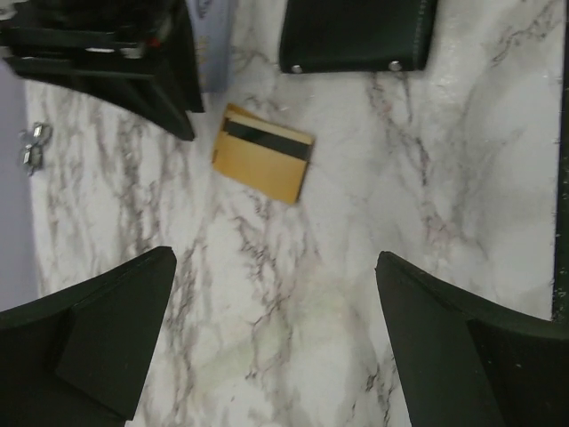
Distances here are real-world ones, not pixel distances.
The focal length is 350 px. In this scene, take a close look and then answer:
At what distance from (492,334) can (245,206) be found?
253 millimetres

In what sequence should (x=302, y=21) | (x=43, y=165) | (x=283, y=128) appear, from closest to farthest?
(x=302, y=21)
(x=283, y=128)
(x=43, y=165)

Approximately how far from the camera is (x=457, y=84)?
203mm

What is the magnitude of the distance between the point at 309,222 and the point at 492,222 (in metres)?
0.122

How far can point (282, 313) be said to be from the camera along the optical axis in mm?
289

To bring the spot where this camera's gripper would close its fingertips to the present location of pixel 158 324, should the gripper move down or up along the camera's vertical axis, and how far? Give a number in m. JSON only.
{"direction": "down", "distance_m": 0.022}

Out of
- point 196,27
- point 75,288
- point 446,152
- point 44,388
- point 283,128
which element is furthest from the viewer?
point 196,27

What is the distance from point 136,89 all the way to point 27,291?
54.4 cm

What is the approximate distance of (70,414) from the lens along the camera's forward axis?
0.081 m

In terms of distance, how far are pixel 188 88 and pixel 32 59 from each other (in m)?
0.104

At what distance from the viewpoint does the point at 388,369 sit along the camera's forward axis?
239 mm

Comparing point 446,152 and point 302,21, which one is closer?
point 446,152

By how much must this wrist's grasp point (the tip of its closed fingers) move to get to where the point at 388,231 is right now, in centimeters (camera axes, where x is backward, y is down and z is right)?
(-8.3, -0.9, 7.4)

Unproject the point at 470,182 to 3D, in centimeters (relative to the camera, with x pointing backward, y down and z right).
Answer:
(-20.2, -2.0, 10.8)

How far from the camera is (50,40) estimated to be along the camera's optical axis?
0.202 m

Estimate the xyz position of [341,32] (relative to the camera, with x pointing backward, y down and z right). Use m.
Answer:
(-0.225, -0.120, 0.036)

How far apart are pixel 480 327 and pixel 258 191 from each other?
0.237 metres

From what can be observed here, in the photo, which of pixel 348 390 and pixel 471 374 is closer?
pixel 471 374

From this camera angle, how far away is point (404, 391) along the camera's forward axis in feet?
0.373

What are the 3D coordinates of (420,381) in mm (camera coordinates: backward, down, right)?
(-99, 47, 39)

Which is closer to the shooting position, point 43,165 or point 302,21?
point 302,21

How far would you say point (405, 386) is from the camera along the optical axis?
11.2cm

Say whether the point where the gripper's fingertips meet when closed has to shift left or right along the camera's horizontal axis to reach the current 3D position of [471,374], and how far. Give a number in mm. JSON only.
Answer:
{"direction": "right", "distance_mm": 45}

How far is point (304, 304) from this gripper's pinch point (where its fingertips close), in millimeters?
138

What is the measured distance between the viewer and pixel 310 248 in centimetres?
26.9

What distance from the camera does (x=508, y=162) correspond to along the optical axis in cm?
19.1

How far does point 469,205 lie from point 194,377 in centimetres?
31.3
